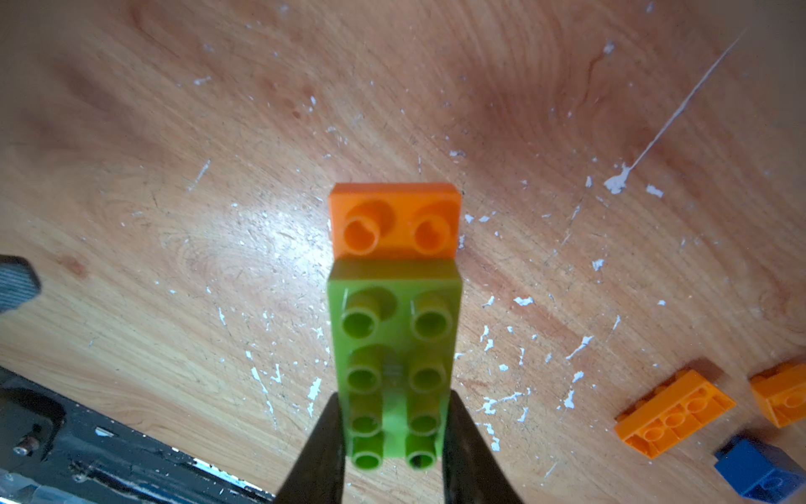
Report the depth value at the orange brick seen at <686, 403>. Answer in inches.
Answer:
The depth is 7.2 in.
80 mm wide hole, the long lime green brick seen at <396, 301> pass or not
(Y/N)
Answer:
Y
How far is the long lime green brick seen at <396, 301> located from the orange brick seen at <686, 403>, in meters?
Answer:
It's about 0.236 m.
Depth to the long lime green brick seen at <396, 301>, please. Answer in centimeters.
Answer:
Around 6.9 cm.
